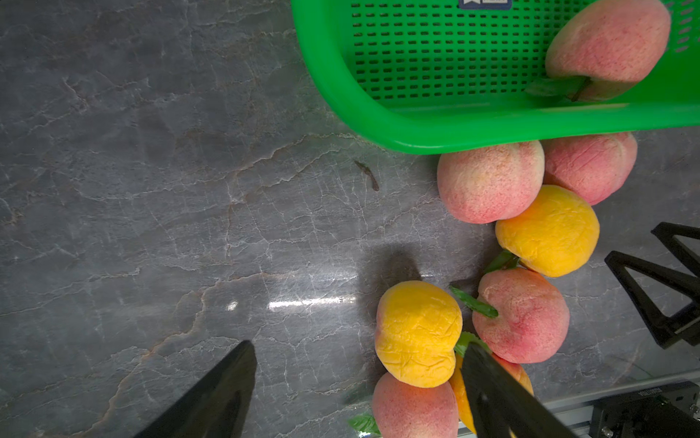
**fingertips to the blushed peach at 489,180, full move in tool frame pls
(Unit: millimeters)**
It's 97 mm right, 31 mm up and 106 mm forward.

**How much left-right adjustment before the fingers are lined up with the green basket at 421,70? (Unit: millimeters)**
Approximately 59 mm right.

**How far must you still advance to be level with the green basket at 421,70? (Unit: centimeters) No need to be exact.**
The green basket at 421,70: 18 cm.

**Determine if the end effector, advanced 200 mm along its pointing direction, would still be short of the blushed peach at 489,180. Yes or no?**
no

